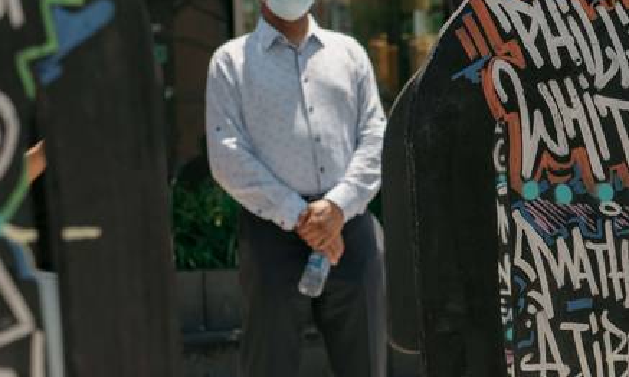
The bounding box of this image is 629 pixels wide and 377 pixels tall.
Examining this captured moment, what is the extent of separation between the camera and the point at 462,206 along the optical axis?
3929 mm

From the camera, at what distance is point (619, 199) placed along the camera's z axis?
13.0ft

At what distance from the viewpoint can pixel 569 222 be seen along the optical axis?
396 cm

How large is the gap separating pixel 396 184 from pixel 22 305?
3283 mm

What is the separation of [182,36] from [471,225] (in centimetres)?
1012

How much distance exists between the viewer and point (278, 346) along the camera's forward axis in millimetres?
7398

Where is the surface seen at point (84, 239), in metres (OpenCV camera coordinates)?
(-0.28, 0.06, 2.55)

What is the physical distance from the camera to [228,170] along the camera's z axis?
739cm

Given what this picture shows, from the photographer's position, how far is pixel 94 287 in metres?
2.55

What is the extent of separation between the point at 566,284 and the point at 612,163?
0.25m

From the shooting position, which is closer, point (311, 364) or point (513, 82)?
point (513, 82)

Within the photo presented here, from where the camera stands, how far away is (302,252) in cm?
744

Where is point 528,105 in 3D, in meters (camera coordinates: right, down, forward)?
(0.41, -0.16, 3.95)

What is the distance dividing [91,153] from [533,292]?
1607 mm

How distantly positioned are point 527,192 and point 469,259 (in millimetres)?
173

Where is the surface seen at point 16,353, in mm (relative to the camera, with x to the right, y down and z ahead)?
(-365, 203, 2553)

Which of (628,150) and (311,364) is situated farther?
(311,364)

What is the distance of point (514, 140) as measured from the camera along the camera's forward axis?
3952 millimetres

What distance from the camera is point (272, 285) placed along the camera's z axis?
7385 mm

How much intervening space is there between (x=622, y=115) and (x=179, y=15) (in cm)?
1017
